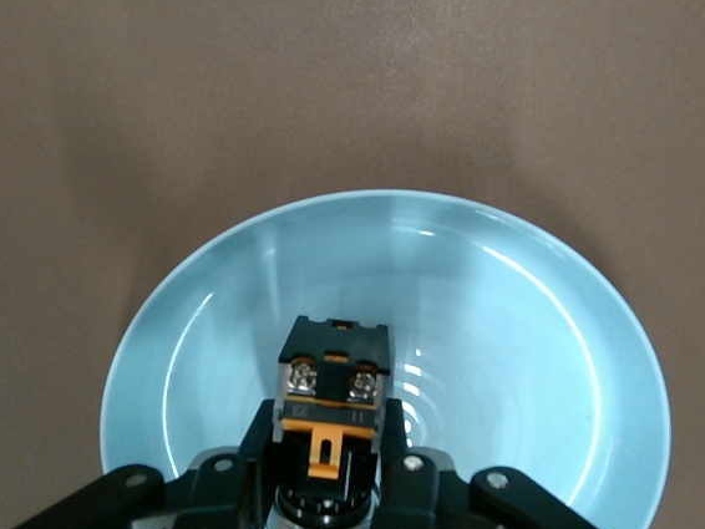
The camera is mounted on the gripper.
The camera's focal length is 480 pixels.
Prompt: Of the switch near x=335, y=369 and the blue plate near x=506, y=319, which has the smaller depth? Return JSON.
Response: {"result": "switch"}

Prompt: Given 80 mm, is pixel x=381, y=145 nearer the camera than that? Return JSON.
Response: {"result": false}

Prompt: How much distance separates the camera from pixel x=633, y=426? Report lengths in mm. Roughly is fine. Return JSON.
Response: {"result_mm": 161}

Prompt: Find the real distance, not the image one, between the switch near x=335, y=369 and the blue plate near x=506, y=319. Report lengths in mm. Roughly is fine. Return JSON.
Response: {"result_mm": 67}

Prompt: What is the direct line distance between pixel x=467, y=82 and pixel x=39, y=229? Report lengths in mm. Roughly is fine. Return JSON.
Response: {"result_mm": 146}

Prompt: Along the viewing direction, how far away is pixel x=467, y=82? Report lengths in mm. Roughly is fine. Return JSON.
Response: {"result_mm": 144}

